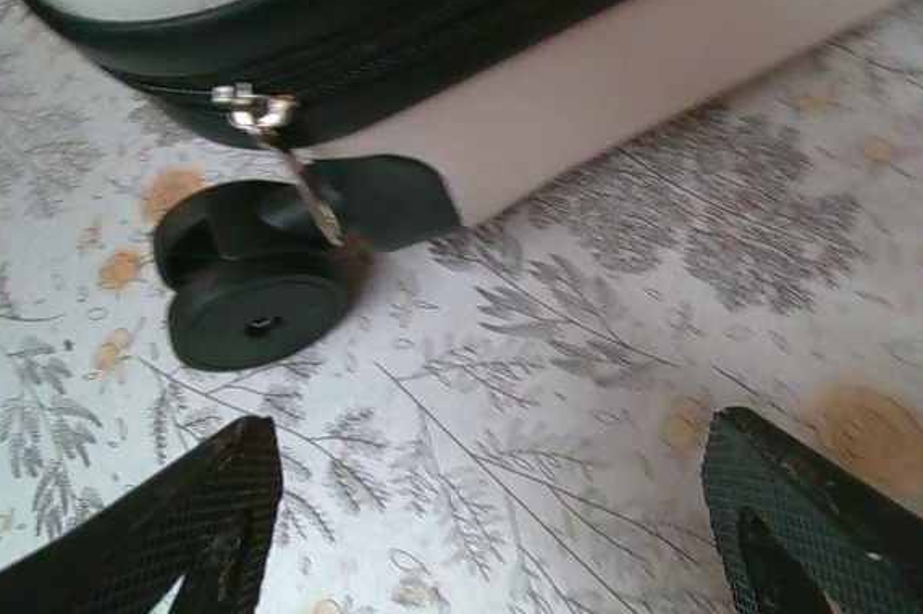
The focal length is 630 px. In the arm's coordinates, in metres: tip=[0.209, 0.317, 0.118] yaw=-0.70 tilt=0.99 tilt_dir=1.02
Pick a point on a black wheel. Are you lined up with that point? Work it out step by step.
Black wheel: at (261, 299)
Spot straight below the gripper: (569, 507)
Offset right in the picture ≈ -0.088 m
Offset up in the picture ≈ 0.059 m
Picture right, in the arm's axes = (cos(yaw), sin(yaw)) = (cos(-0.70), sin(-0.70)) = (0.765, -0.644)
Picture up, in the arm's axes = (-sin(yaw), cos(yaw)) = (0.644, 0.765)
Move = offset right · picture right + offset up · picture up = -0.088 · (0.765, -0.644) + 0.059 · (0.644, 0.765) = (-0.029, 0.102) m
New position = tip + move = (0.209, 0.317) + (-0.029, 0.102) = (0.180, 0.419) m
Length of the move = √((-0.029)² + 0.102²) = 0.106 m
Lined up (within 0.02 m)? 0.106 ≥ 0.02, so no
